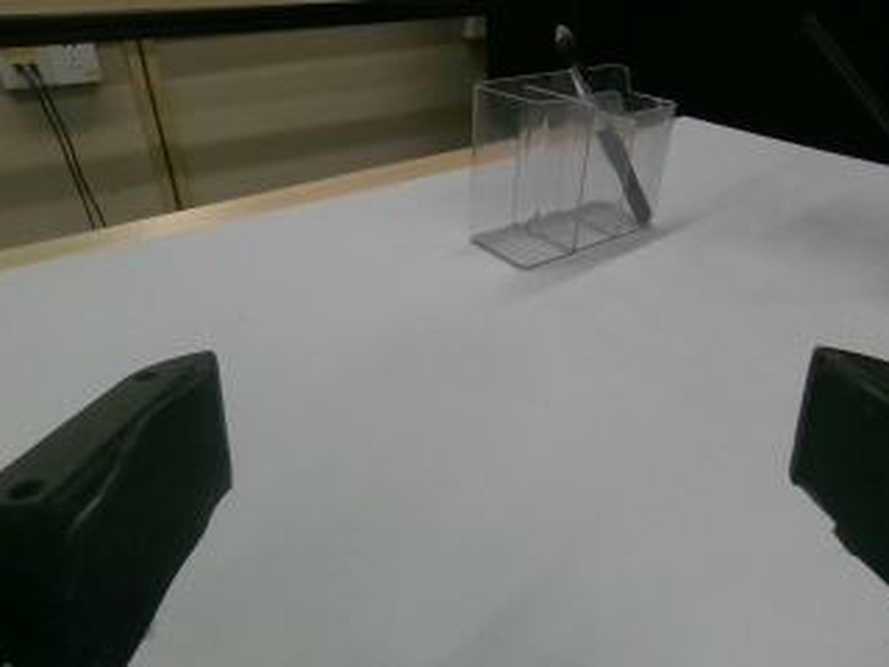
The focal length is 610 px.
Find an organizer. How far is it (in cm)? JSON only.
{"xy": [570, 148], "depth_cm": 34.6}
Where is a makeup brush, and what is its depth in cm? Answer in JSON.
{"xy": [565, 43], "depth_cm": 38.4}
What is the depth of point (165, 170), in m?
1.40
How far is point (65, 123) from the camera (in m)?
1.23
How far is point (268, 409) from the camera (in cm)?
26.2
